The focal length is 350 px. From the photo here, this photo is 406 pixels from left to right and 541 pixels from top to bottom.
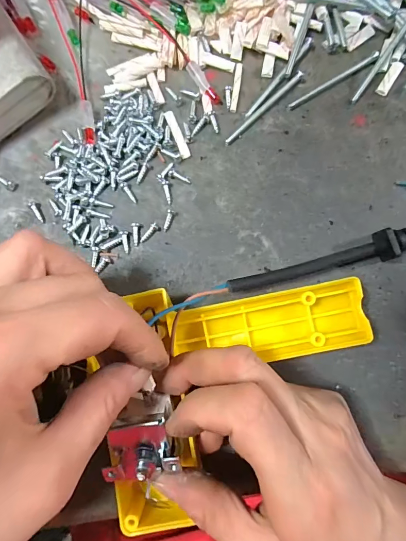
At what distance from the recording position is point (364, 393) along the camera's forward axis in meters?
0.197

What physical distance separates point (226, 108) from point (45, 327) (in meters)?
0.174

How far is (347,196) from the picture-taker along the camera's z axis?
21.1cm

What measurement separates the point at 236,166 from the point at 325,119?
6.2 centimetres

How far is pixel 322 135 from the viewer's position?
21.6cm

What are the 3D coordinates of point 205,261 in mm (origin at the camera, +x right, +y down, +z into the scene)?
(2, -5, 209)

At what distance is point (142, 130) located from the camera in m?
0.213

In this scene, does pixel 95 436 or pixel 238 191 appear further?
pixel 238 191

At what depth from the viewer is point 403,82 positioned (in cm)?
21.3

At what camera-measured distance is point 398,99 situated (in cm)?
21.3

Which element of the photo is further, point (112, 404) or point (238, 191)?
point (238, 191)

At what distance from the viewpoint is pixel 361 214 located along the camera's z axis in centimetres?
20.9

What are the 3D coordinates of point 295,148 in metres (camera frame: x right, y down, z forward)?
(0.056, -0.075, 0.215)

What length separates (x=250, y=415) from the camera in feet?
0.407

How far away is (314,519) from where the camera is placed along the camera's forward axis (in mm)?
122

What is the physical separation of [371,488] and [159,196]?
0.589 feet

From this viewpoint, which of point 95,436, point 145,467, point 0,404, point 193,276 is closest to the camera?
point 0,404

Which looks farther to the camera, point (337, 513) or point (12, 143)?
point (12, 143)

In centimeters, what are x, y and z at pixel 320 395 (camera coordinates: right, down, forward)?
(5.5, 5.9, 16.4)

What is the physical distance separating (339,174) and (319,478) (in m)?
0.164

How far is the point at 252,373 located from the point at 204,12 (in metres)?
0.214

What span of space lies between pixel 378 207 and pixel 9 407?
8.14 inches

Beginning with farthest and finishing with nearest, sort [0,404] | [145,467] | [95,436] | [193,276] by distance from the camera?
[193,276], [145,467], [95,436], [0,404]
